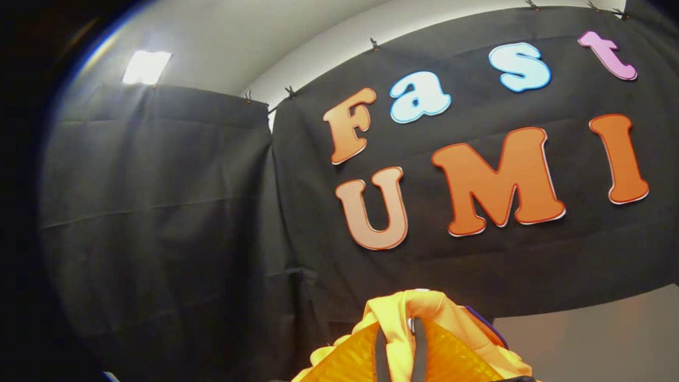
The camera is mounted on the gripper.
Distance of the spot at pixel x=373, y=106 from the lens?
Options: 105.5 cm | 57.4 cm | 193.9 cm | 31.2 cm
105.5 cm
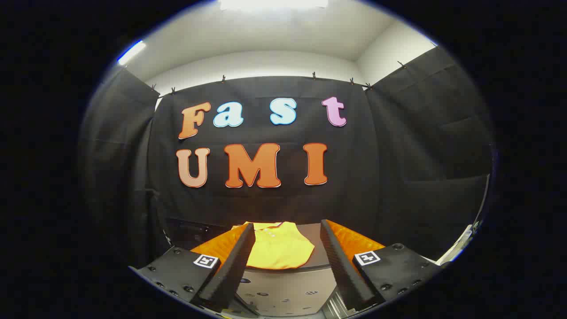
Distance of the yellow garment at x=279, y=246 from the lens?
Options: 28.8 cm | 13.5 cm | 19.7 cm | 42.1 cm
42.1 cm
